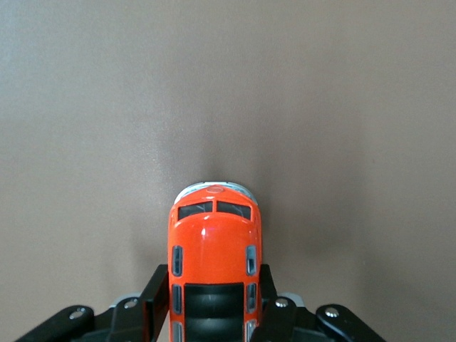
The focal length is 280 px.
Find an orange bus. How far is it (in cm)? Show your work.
Position in the image: (214, 228)
Edge pixels: (168, 261), (261, 261)
Span in the image = 261 - 168 = 93 px
True span ≈ 4.6 cm
Depth = focal length × true span / span in the image = 280 × 4.6 / 93 = 13.8 cm
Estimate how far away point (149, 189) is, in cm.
17.5
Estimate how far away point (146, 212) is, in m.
0.18
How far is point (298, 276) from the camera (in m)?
0.18
